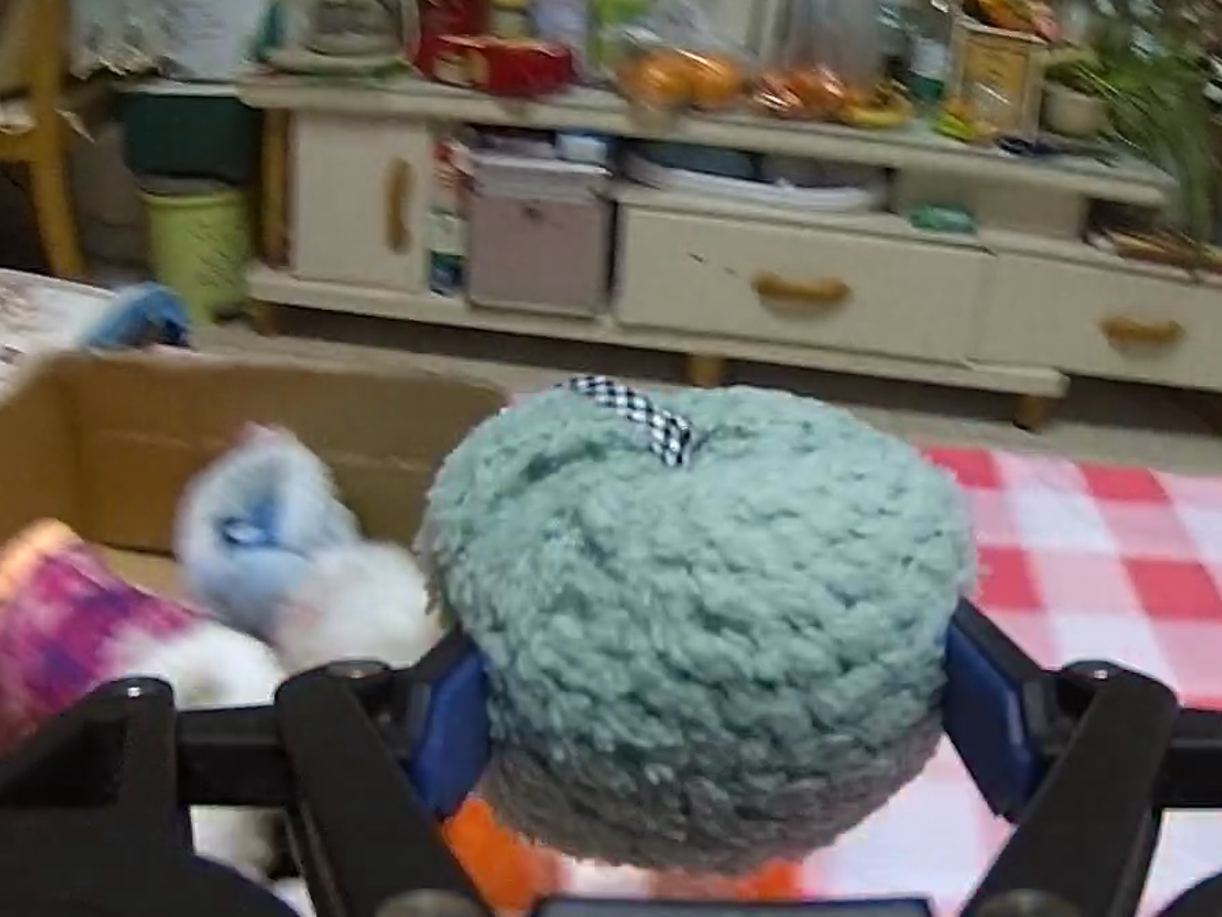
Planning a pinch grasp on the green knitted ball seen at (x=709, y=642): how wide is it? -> 2.4 inches
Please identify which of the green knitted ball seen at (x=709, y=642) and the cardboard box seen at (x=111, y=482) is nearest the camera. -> the green knitted ball
